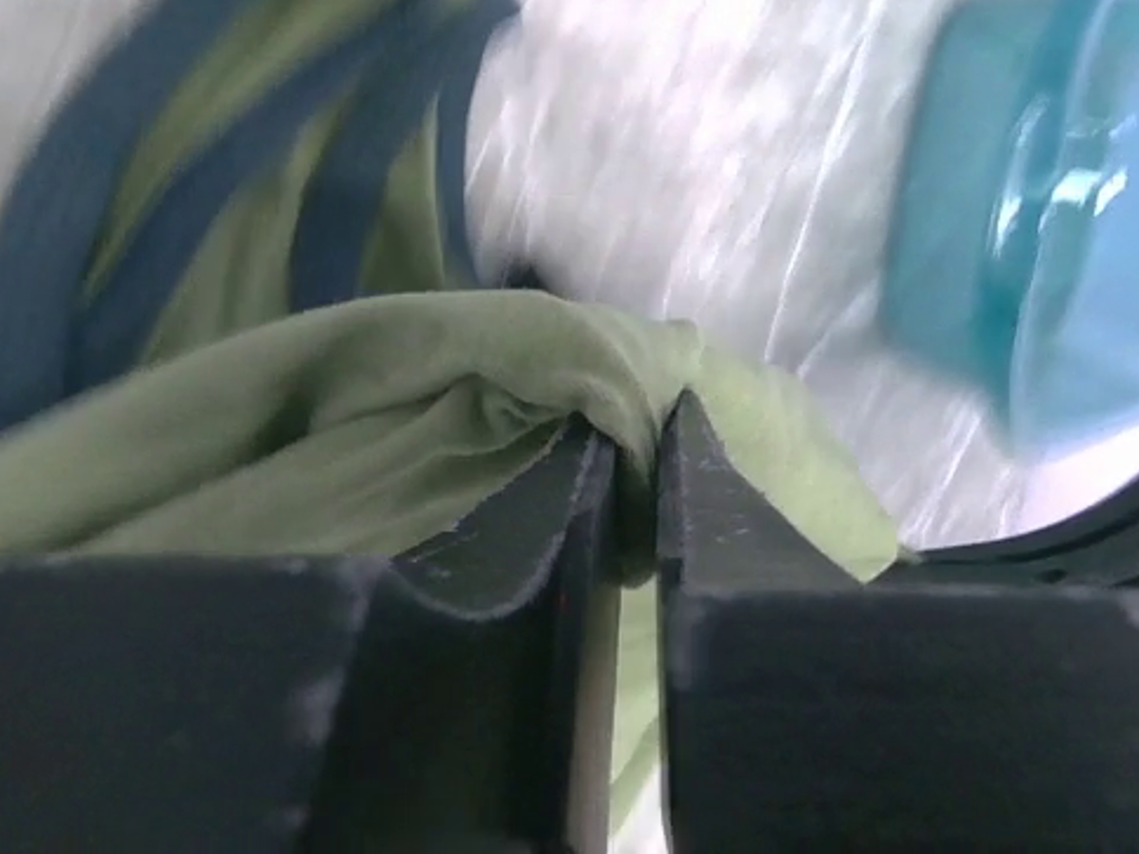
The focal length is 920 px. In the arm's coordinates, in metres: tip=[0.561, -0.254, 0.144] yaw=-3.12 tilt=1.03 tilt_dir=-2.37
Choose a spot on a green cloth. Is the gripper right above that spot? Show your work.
Green cloth: pixel (342, 429)
Where the gripper would land: (286, 285)
Gap right in the image: about -0.027 m (measured parallel to the ground, though from here the point appears right of the landing spot)
Gap up in the image: about -0.008 m
Image right, in the arm's axes = (cos(yaw), sin(yaw)) = (cos(-3.12), sin(-3.12)) = (-1.000, -0.022)
Image up, in the arm's axes = (-sin(yaw), cos(yaw)) = (0.022, -1.000)
Move = gap right * image right + gap up * image up = -0.027 * (-1.000, -0.022) + (-0.008) * (0.022, -1.000) = (0.027, 0.009) m
New position = tip + move = (0.561, -0.254) + (0.027, 0.009) = (0.588, -0.245) m
Distance to move = sqrt(0.027^2 + 0.009^2) = 0.028 m
Lined up (within 0.02 m)? 0.028 >= 0.02, so no
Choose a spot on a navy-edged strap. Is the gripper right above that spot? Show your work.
Navy-edged strap: pixel (48, 219)
Where the gripper would land: (286, 285)
Gap right in the image: about -0.048 m
Gap up in the image: about 0.023 m
Image right, in the arm's axes = (cos(yaw), sin(yaw)) = (cos(-3.12), sin(-3.12)) = (-1.000, -0.022)
Image up, in the arm's axes = (-sin(yaw), cos(yaw)) = (0.022, -1.000)
Move = gap right * image right + gap up * image up = -0.048 * (-1.000, -0.022) + 0.023 * (0.022, -1.000) = (0.049, -0.022) m
New position = tip + move = (0.561, -0.254) + (0.049, -0.022) = (0.610, -0.276) m
Distance to move = sqrt(0.049^2 + (-0.022)^2) = 0.054 m
Lined up (within 0.02 m)? 0.054 >= 0.02, so no
